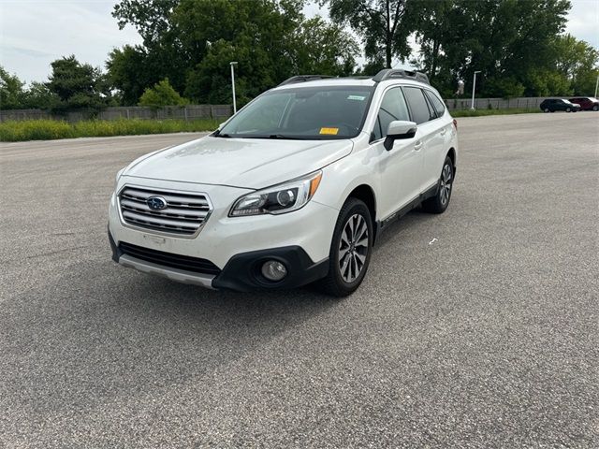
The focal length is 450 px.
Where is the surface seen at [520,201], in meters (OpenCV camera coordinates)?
(3.49, -0.36, 7.02)

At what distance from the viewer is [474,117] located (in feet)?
145

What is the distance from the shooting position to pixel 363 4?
57.6 meters

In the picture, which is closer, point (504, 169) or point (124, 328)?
point (124, 328)

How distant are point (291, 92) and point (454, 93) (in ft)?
219

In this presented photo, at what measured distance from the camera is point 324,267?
3230mm

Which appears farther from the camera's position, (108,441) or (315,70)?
(315,70)

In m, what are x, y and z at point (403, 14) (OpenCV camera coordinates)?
(13.37, -26.92, 57.06)

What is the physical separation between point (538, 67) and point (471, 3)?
47.5 ft

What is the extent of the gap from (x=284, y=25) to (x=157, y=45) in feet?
56.5

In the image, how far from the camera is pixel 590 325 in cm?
322

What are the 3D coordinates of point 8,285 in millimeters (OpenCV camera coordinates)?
(-2689, 567, 4121)

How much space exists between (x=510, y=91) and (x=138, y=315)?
72.5 metres

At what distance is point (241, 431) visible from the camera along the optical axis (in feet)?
7.42

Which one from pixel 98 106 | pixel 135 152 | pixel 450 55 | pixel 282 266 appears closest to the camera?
pixel 282 266

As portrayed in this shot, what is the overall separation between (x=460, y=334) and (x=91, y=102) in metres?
47.7

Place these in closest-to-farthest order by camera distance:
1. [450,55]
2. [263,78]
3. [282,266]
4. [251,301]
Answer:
1. [282,266]
2. [251,301]
3. [263,78]
4. [450,55]

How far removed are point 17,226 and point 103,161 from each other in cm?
753

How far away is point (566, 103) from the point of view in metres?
50.2

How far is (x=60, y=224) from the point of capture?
6.13 metres

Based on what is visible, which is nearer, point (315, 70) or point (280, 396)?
point (280, 396)

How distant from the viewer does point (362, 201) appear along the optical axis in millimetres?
3719

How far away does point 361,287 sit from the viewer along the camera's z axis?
3.90 m
